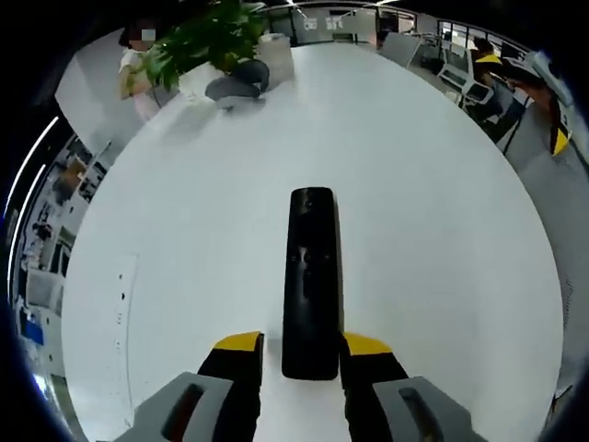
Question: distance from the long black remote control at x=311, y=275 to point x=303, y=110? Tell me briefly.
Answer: From the long black remote control at x=311, y=275 to point x=303, y=110 it is 27.3 centimeters.

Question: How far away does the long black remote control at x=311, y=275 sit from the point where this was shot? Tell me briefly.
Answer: The long black remote control at x=311, y=275 sits 12.6 centimeters from the camera.

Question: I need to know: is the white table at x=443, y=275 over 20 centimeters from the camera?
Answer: no

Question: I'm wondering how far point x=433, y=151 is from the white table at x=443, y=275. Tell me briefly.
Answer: The segment joining the white table at x=443, y=275 and point x=433, y=151 has a length of 16.6 centimeters.

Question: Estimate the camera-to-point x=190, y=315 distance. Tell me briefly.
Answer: From the lens, point x=190, y=315 is about 14.8 centimeters away.

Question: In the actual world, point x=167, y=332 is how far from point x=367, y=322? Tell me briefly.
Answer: The distance separating point x=167, y=332 and point x=367, y=322 is roughly 18.7 centimeters.

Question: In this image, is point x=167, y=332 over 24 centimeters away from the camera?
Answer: no

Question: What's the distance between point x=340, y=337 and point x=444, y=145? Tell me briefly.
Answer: As the crow flies, point x=340, y=337 to point x=444, y=145 is 27.6 centimeters.

